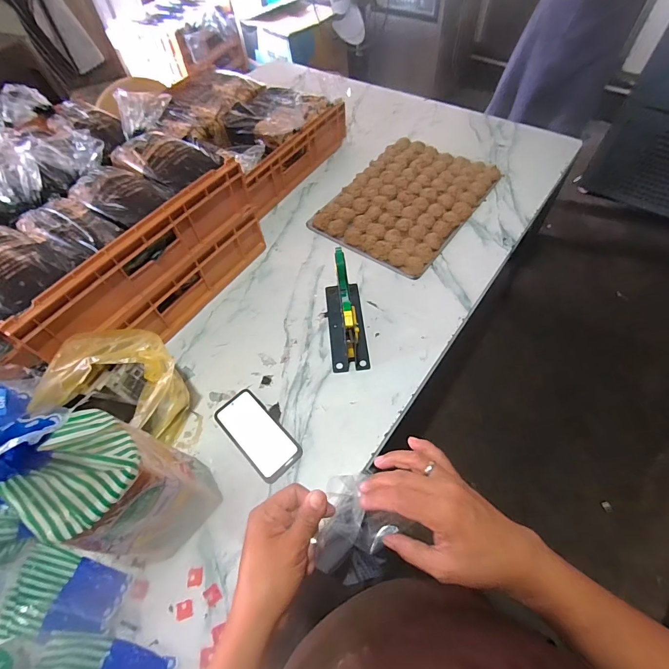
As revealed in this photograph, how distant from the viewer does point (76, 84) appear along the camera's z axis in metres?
2.056

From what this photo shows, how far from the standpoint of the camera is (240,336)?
31.03 inches

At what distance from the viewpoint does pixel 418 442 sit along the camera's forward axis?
368 millimetres

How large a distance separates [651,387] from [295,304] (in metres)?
1.470

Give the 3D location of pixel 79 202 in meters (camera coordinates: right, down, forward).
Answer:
(-0.474, -0.246, 0.679)

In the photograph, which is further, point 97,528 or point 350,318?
point 350,318

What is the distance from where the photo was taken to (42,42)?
6.195 ft

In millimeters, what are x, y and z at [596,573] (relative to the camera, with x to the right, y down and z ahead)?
(914, 834, 1274)

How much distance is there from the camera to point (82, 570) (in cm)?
54.9

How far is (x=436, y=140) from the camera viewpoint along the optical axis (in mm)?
1193

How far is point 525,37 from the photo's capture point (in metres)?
1.398

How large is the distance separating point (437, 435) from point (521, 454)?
1.127 ft

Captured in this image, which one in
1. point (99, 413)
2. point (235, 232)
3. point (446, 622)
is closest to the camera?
point (446, 622)

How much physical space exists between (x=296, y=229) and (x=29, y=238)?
1.766 ft

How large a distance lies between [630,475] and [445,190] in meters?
1.220

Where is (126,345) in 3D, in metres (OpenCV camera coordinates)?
(-0.313, 0.017, 0.550)

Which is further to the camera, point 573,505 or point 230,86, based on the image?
point 573,505

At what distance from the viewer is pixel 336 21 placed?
1.811m

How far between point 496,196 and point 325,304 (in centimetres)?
54.8

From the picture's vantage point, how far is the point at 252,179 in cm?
89.1

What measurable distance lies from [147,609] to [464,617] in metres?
0.475

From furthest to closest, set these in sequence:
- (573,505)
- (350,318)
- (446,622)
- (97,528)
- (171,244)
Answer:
1. (573,505)
2. (171,244)
3. (350,318)
4. (97,528)
5. (446,622)

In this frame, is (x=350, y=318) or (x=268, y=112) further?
(x=268, y=112)
